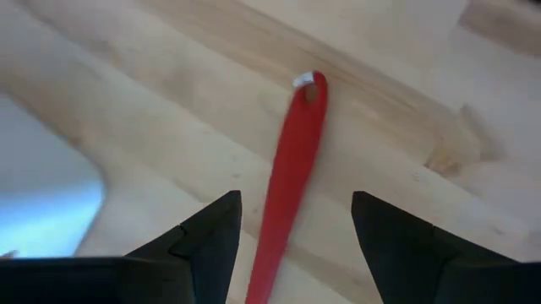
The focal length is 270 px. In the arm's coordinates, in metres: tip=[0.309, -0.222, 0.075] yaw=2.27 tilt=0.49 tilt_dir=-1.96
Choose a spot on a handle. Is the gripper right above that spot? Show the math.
Handle: at (296, 160)
Where the gripper would land: (313, 193)
Gap right in the image ≈ -0.010 m
Gap up in the image ≈ 0.020 m
Image right, in the arm's axes = (cos(yaw), sin(yaw)) = (cos(2.27), sin(2.27)) = (-0.644, 0.765)
Image up, in the arm's axes = (-sin(yaw), cos(yaw)) = (-0.765, -0.644)
Move = gap right × image right + gap up × image up = -0.010 × (-0.644, 0.765) + 0.020 × (-0.765, -0.644) = (-0.009, -0.021) m
Goal = tip + move = (0.309, -0.222) + (-0.009, -0.021) = (0.300, -0.243) m
Distance to move = √((-0.009)² + (-0.021)²) = 0.023 m
Lined up (within 0.02 m)? 0.023 ≥ 0.02, so no
